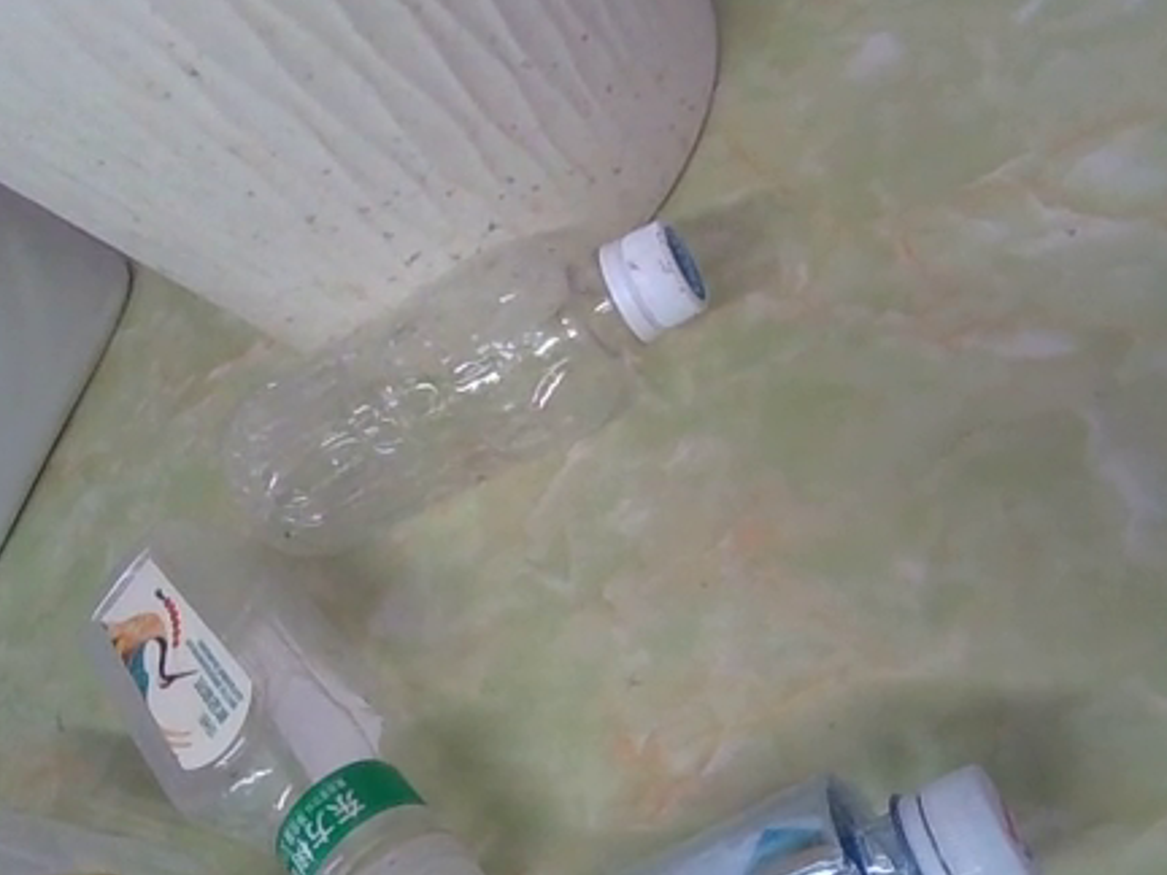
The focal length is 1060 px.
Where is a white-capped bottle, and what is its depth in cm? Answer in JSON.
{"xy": [501, 365], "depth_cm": 30.1}
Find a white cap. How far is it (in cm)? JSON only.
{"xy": [954, 825], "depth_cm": 20.3}
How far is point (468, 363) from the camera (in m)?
0.303
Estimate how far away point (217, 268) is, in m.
0.329
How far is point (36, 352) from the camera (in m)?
0.491
